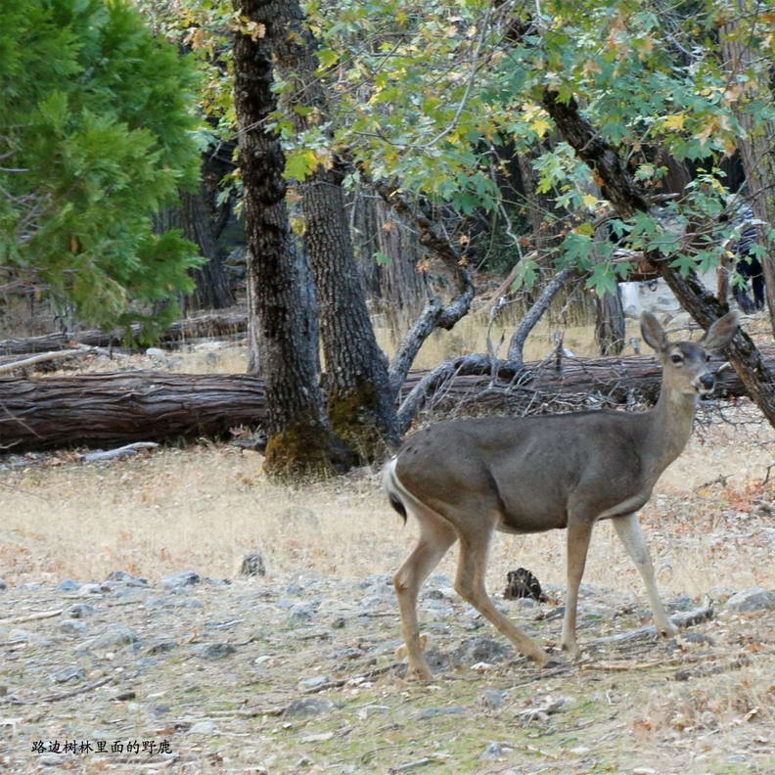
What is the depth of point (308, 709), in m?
13.312
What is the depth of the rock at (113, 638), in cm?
1585.9
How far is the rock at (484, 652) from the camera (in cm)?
1493.0
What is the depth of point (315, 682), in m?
14.250
